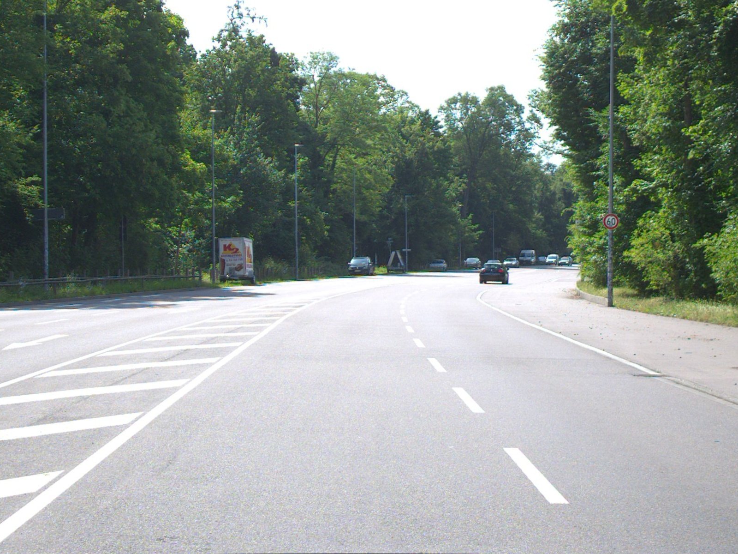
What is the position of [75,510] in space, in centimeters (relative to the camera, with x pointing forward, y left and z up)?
(928, 173, -137)

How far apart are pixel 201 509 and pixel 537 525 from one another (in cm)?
202

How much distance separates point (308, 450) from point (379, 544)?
3.98 meters

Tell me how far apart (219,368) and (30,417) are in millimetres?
6626

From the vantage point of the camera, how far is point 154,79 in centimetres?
7612

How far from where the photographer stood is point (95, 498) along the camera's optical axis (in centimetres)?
987

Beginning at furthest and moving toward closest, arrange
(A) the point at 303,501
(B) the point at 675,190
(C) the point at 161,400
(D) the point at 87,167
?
(D) the point at 87,167 > (B) the point at 675,190 > (C) the point at 161,400 > (A) the point at 303,501

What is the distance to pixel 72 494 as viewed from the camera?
9924 mm

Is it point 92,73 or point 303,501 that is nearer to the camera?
point 303,501

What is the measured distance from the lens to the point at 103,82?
69105 mm

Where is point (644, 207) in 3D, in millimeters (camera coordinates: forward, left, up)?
(63000, -10943, 2746)

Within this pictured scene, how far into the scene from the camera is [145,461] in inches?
455

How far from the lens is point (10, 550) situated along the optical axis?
8.07 meters

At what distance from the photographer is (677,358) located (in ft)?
83.5

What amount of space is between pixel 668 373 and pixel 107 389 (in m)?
8.69

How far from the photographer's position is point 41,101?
68501 mm

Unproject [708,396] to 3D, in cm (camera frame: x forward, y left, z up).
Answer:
(1864, -399, -140)

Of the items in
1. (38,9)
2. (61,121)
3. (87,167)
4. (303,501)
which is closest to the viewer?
(303,501)

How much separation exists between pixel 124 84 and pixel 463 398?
59.2 meters

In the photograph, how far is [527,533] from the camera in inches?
351

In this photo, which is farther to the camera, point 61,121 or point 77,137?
point 77,137

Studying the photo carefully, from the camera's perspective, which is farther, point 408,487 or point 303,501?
point 408,487

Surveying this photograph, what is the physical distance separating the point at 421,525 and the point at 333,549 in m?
1.02
